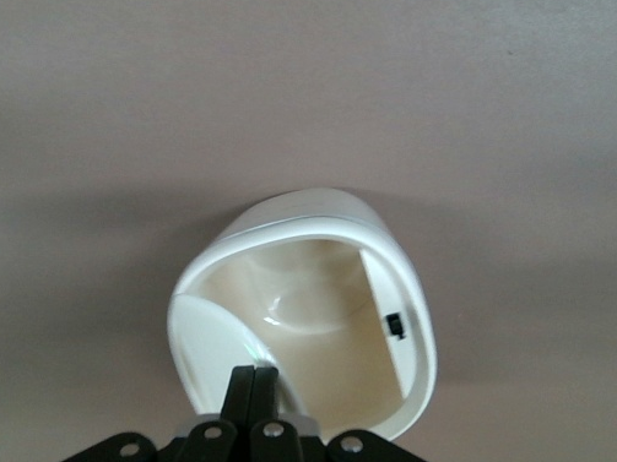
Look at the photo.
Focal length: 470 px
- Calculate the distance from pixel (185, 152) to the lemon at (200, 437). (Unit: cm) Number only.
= Lemon not visible
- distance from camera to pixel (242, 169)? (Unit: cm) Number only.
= 34.3
